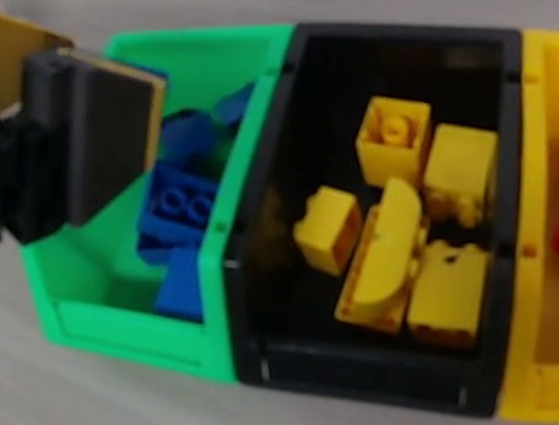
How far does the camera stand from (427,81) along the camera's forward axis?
0.305 metres

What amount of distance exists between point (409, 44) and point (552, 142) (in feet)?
0.316

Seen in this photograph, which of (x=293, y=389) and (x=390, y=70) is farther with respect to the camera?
(x=390, y=70)

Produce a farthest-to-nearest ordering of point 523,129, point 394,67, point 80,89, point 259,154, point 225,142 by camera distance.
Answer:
point 225,142 > point 394,67 > point 259,154 > point 523,129 > point 80,89

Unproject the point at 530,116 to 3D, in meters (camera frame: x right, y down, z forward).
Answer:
(0.109, -0.042, 0.248)

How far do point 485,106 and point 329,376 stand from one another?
16.0 centimetres

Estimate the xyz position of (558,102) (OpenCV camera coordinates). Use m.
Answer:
(0.144, -0.058, 0.290)

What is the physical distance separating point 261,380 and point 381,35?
178 mm

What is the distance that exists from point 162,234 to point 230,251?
0.078 m

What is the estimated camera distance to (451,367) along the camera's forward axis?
236 mm

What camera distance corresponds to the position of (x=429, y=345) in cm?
28.1

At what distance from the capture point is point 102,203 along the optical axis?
21.4cm

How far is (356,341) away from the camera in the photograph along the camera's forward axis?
0.980 ft

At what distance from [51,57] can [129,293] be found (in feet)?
0.631

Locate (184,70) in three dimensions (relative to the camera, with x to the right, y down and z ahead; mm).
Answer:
(-58, -84, 353)

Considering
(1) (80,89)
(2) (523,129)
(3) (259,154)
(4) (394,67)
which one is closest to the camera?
(1) (80,89)

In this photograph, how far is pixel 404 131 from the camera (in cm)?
30.7

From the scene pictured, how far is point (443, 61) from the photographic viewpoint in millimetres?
293

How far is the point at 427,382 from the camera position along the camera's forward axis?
243 mm

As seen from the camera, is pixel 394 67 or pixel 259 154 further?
pixel 394 67

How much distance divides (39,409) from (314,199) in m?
0.209

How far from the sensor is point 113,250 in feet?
1.198

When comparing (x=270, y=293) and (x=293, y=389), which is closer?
(x=293, y=389)
